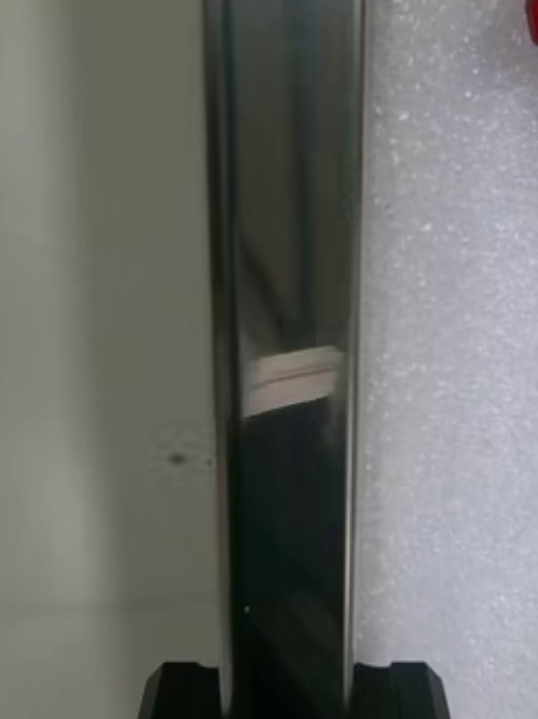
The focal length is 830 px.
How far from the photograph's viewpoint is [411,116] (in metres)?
0.109

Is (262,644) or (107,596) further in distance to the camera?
(107,596)

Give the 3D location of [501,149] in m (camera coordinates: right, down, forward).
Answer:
(0.033, -0.030, 0.113)

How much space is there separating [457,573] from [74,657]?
0.208ft

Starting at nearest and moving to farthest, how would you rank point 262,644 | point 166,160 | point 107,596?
point 262,644 < point 166,160 < point 107,596

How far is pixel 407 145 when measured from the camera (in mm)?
111

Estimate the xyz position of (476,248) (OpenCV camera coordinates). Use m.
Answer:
(0.030, -0.016, 0.119)

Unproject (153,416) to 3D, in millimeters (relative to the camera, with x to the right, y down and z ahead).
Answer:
(-17, 8, 122)

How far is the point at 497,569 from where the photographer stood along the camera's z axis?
0.465 feet

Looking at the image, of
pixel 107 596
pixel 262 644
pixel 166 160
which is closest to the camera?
pixel 262 644

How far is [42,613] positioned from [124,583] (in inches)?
0.52

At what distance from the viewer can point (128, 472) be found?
125mm

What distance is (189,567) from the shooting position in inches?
5.20

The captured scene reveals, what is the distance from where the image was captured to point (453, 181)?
114 mm

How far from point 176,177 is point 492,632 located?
96 millimetres

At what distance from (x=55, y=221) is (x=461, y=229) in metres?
0.057

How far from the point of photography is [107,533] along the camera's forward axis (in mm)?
128

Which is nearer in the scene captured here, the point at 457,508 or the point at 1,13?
the point at 1,13

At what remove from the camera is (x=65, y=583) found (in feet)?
0.428

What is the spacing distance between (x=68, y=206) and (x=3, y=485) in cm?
4.2

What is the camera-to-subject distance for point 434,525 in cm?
13.6

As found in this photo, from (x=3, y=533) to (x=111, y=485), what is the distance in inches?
0.69

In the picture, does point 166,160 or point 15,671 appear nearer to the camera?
point 166,160
